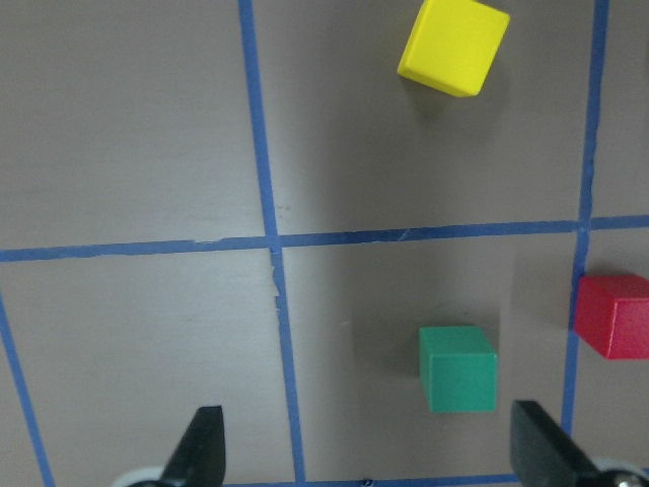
> Relative to the gripper, how far over to the left or right is the red block at (611,320)? [mm] Tell me briefly.
Estimate: 189 mm right.
> Along the approach axis, how far is the red block at (611,320) ahead of the jaws? [mm] Tell me briefly.
Still 175 mm.
